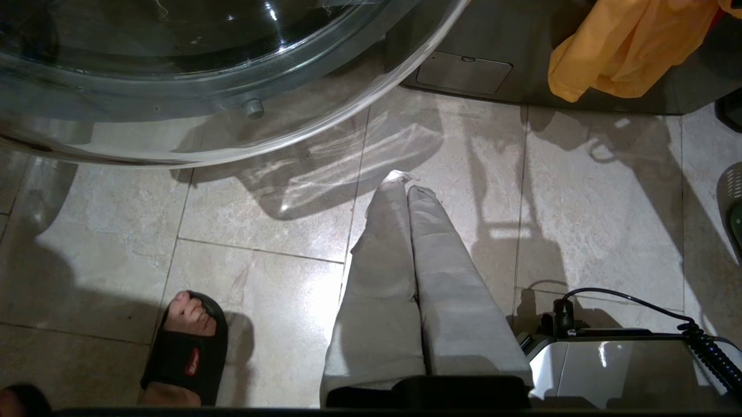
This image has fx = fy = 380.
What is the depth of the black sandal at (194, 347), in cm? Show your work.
True size ≈ 12.4 cm
Endpoints: (156, 337), (225, 355)
Size in pixels = √((225 − 156)² + (355 − 337)²) = 71 px
Depth = focal length × true size / size in pixels = 380 × 12.4 / 71 = 66.4 cm
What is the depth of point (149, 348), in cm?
71.1
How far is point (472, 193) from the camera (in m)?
0.77
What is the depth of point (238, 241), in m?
0.75
